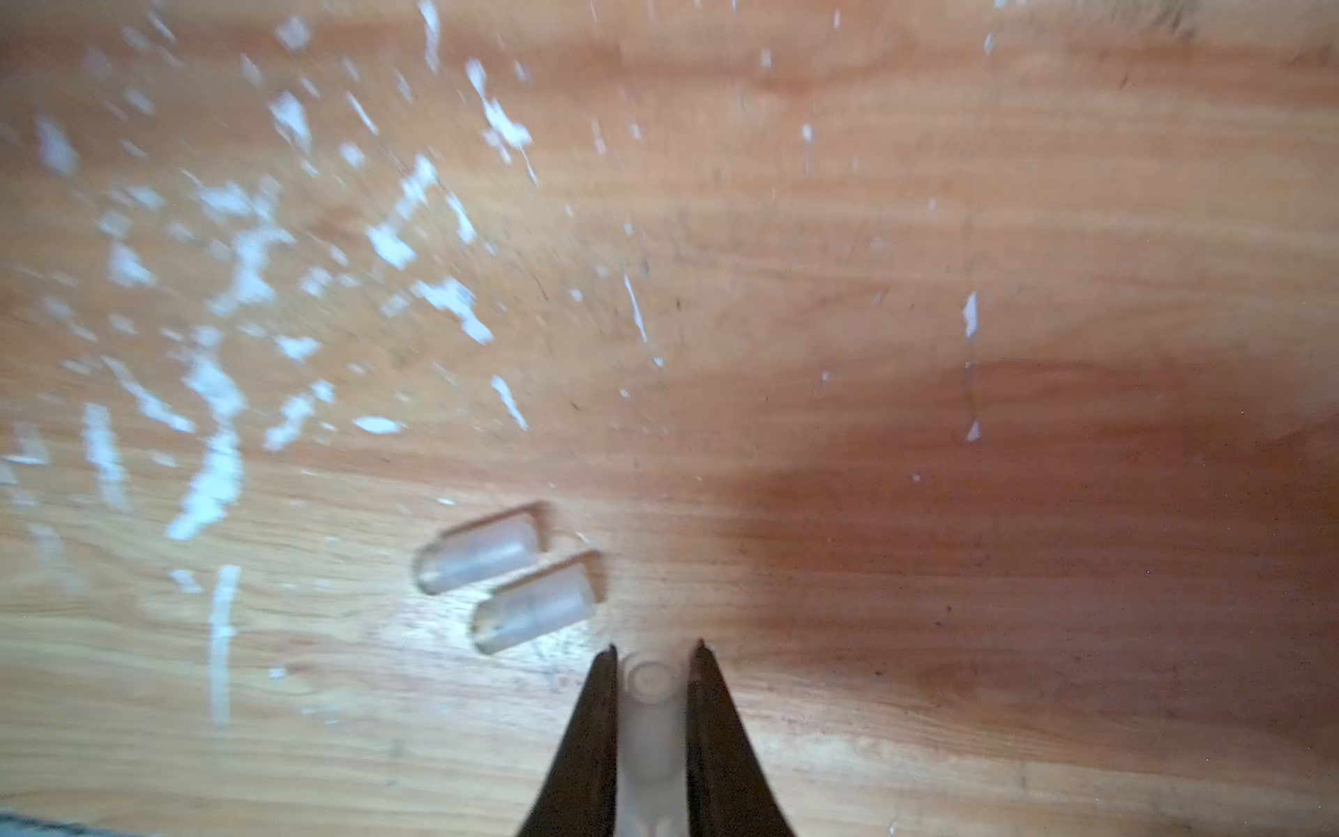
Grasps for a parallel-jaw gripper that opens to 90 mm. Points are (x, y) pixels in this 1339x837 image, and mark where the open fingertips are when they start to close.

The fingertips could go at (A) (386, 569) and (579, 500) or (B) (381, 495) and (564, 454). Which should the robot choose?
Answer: A

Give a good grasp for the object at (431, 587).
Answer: [[395, 573], [580, 528]]

